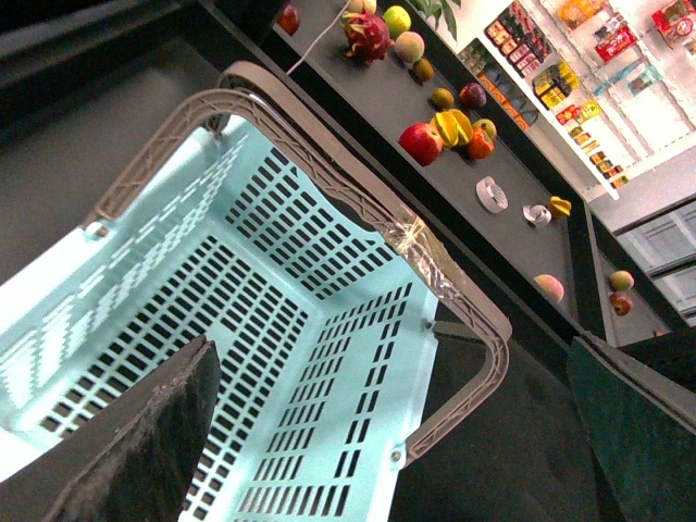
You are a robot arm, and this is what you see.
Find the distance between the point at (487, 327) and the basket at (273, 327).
321 mm
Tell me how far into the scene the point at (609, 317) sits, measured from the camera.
1242 mm
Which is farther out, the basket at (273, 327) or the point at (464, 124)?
The point at (464, 124)
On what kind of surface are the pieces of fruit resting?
On a dark, shelf-like surface
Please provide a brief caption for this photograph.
Empty pale teal basket near assorted fruit
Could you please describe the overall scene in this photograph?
A pale teal plastic basket with slotted sides and a brownish handle sits in the foreground, and its visible interior is empty. Beyond it, assorted fruit and a couple of pale ring-shaped objects are scattered over a dark surface. Colourful packaged goods appear on white shelving in the upper right, and dark gripper parts are visible at the lower edges.
